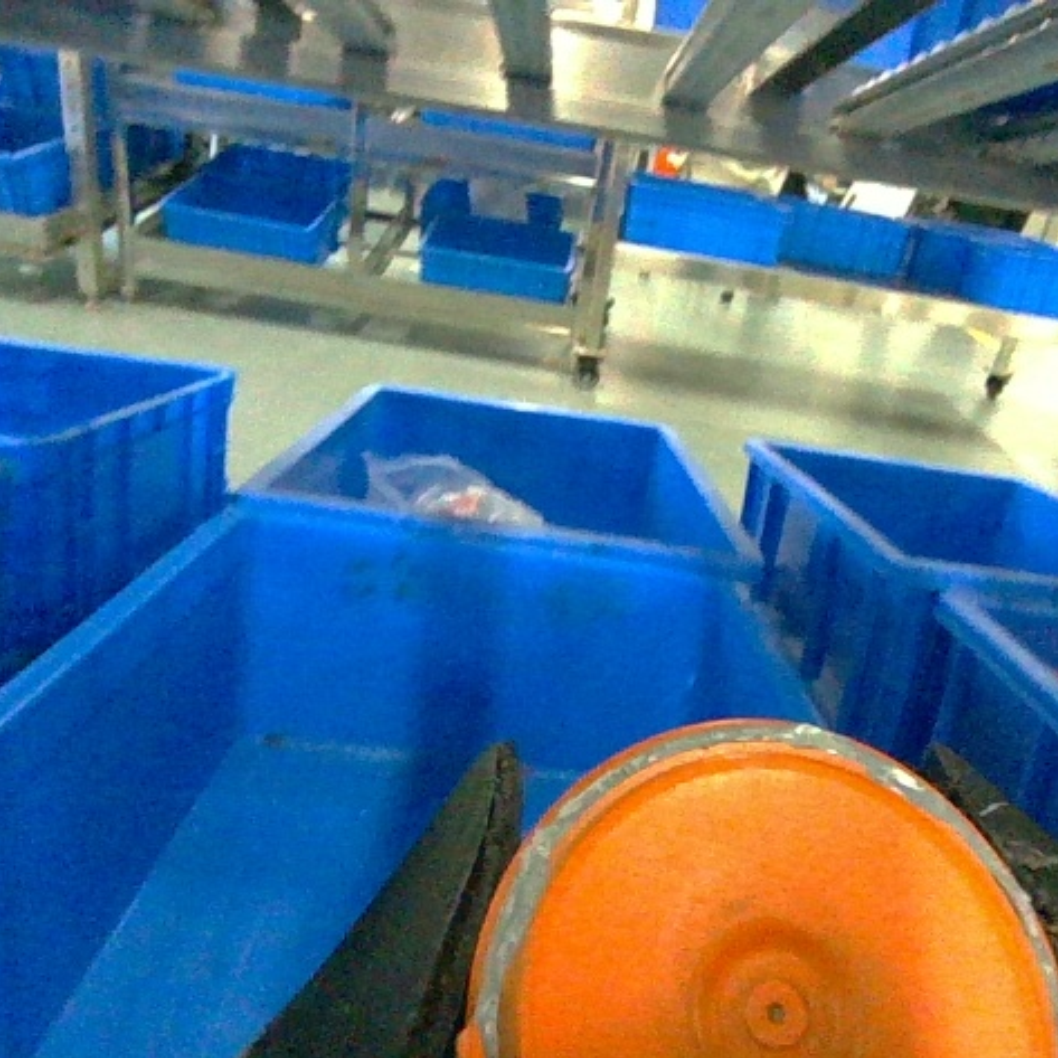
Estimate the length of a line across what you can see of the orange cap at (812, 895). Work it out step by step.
True size ≈ 4.0 cm
Opposite edges: (493, 895), (1025, 895)
Apparent size = 1025 − 493 = 532 px
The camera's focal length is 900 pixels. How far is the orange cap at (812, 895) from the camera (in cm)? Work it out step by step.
Distance from the camera = focal length × true size ÷ apparent size = 900 × 4.0 ÷ 532 = 6.8 cm
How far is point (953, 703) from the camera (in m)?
0.578
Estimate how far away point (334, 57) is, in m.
0.853
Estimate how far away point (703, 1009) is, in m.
0.063
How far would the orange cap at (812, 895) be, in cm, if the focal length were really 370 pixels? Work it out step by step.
Distance from the camera = focal length × true size ÷ apparent size = 370 × 4.0 ÷ 532 = 2.8 cm
